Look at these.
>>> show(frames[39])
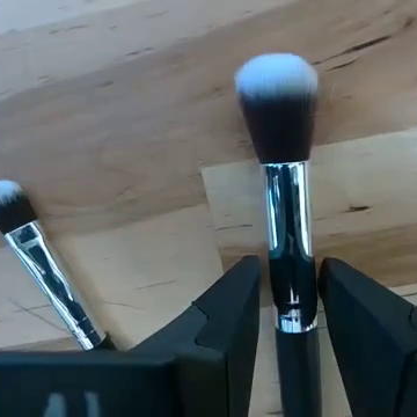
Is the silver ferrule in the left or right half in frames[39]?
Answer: left
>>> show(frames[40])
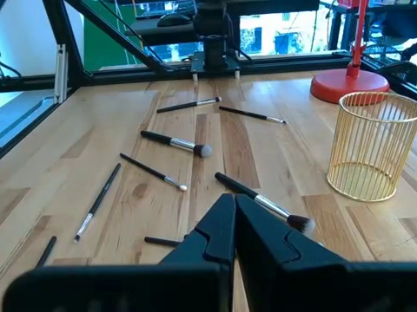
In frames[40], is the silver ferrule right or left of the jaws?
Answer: right
